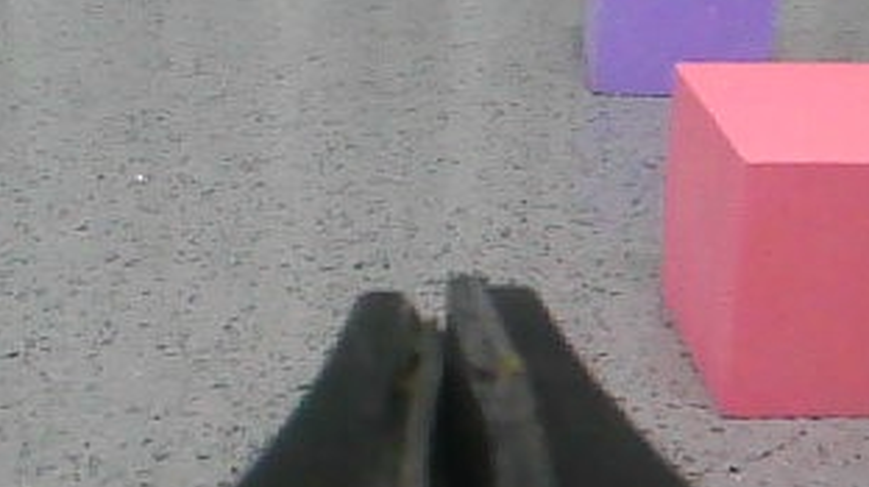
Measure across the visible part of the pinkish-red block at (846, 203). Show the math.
True span ≈ 8.1 cm
Edges: (846, 65), (846, 413)
Span in the image = 413 - 65 = 348 px
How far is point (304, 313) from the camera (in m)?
0.33
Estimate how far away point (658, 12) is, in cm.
47.3
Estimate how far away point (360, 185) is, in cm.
40.6
